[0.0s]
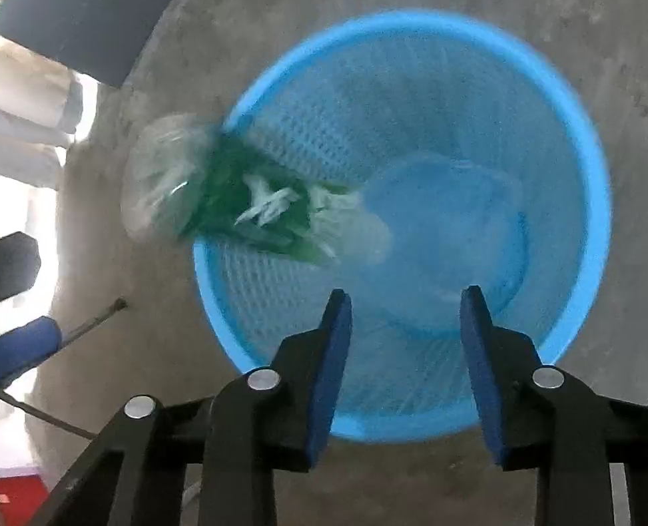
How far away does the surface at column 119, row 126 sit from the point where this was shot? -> Depth: 821 mm.
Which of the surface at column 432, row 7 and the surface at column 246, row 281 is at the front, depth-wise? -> The surface at column 246, row 281.
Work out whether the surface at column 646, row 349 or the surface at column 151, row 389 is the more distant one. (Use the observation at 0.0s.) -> I'd go with the surface at column 151, row 389.
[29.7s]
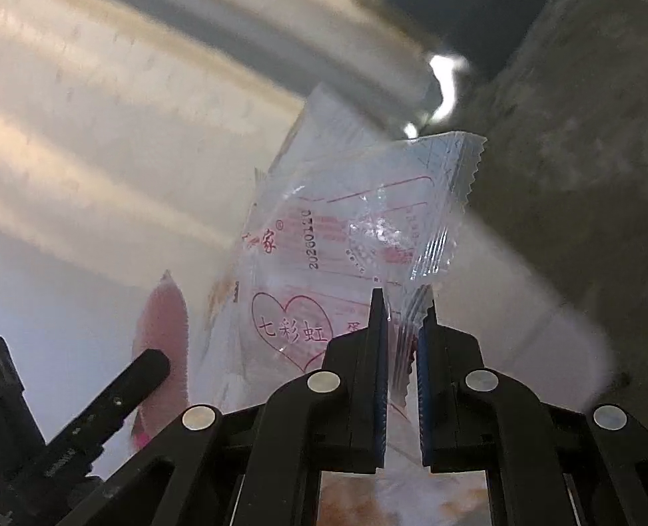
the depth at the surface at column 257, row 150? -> 1153 mm from the camera.
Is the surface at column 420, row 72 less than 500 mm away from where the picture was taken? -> No
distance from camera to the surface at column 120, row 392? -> It's roughly 194 mm from the lens.
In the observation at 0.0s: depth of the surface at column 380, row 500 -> Roughly 457 mm.
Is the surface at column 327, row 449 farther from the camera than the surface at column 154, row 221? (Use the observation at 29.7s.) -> No
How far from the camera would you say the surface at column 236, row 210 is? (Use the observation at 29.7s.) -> Roughly 1237 mm from the viewpoint.
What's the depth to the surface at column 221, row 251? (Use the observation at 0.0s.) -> Its depth is about 307 mm.
